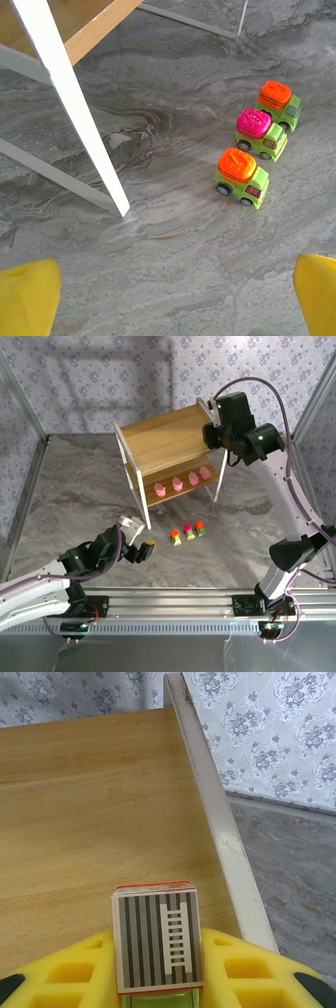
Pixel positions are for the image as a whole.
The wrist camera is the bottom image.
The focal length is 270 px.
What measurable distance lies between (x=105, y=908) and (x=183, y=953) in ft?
0.21

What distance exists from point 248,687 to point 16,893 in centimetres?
40.2

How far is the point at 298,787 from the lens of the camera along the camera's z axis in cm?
53.3

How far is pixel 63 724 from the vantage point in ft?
0.60

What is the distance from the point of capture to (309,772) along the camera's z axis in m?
0.50

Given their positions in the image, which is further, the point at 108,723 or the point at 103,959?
the point at 108,723

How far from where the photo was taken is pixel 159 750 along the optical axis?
0.576 ft

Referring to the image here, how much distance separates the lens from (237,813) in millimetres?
554

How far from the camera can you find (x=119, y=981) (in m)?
0.07

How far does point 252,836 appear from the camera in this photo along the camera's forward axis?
53.1cm

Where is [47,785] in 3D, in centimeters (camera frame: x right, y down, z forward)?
(-7.3, -3.3, 16.1)

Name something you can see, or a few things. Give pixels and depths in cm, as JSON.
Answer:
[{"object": "white frame rail", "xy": [211, 805], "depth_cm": 12.9}, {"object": "green toy truck", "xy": [155, 945], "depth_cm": 7.4}]

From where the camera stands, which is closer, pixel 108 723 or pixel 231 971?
pixel 231 971

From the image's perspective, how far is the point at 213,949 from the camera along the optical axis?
2.96 inches

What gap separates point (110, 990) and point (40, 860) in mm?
97

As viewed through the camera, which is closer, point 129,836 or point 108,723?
point 129,836

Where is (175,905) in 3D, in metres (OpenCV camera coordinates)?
(0.002, 0.018, 0.077)

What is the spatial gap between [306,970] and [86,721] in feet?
0.61
